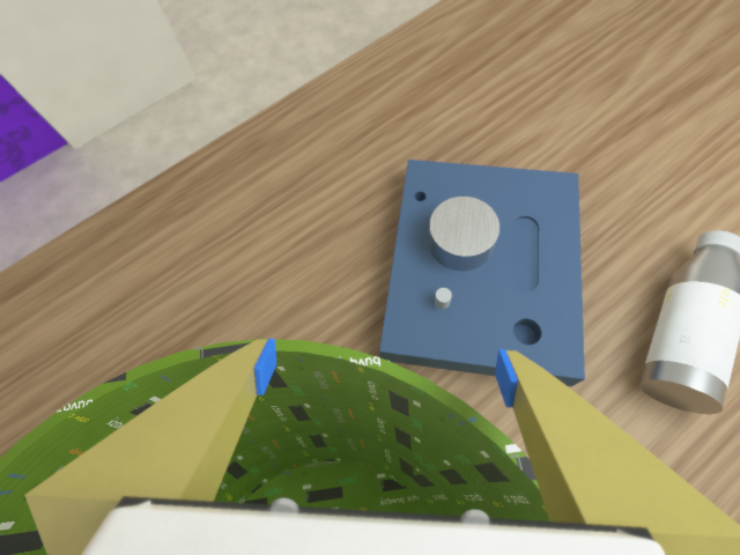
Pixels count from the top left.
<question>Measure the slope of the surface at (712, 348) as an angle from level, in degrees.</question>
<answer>4 deg</answer>
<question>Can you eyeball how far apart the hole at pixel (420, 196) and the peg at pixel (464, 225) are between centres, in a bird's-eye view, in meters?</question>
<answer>0.056 m</answer>
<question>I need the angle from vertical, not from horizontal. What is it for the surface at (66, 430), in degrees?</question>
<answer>5 deg</answer>
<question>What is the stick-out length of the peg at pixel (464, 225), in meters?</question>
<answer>0.027 m</answer>
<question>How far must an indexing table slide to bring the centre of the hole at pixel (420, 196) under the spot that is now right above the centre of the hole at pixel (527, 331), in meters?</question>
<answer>0.145 m</answer>
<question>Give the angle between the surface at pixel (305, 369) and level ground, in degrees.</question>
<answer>85 deg</answer>
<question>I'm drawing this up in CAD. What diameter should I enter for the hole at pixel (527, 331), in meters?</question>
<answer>0.021 m</answer>
